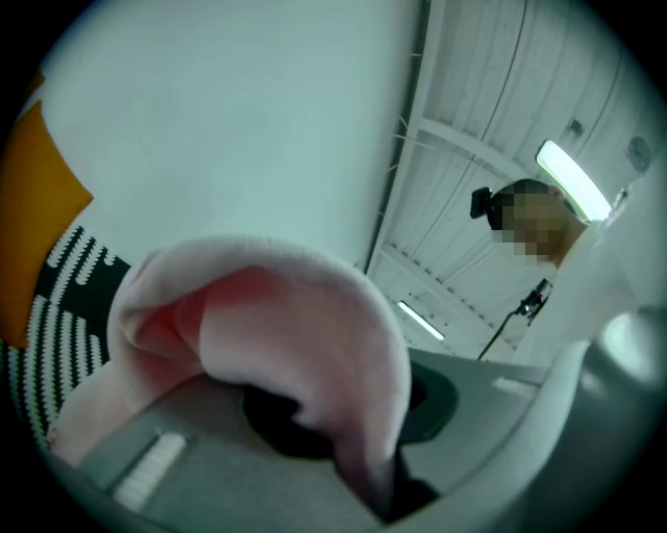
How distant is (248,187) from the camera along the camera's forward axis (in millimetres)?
749

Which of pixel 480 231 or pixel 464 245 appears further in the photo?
pixel 464 245

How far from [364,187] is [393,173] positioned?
0.63 m

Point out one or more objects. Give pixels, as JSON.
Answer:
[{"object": "pink cloth", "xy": [281, 333]}]

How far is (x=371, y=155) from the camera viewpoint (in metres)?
1.32

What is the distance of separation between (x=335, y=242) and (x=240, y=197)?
1.28 meters

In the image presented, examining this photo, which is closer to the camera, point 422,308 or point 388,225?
point 388,225

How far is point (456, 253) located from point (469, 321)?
135.6 cm

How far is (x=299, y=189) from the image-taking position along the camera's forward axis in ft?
3.38

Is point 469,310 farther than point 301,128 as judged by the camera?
Yes

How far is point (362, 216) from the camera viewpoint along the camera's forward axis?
200.5cm

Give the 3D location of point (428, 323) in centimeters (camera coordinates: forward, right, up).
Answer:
(308.8, 200.4, -128.1)

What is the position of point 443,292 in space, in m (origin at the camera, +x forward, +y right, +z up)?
(2.467, 1.862, -0.472)

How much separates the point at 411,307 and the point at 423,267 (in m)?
1.27

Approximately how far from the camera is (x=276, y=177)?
839mm

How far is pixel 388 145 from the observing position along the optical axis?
137.6 cm

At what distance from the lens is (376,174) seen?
1597 millimetres

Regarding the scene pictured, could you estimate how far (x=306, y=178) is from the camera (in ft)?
3.32
